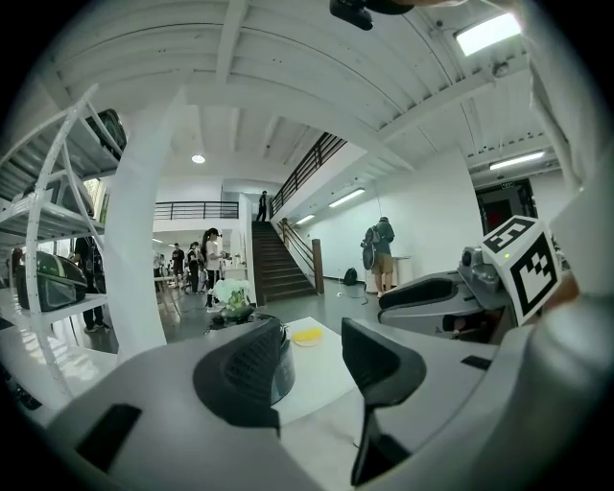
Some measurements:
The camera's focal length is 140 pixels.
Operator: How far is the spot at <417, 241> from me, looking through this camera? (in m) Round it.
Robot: about 2.4 m
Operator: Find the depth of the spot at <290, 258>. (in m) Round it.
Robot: about 4.4 m
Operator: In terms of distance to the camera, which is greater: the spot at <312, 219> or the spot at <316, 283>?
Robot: the spot at <312, 219>
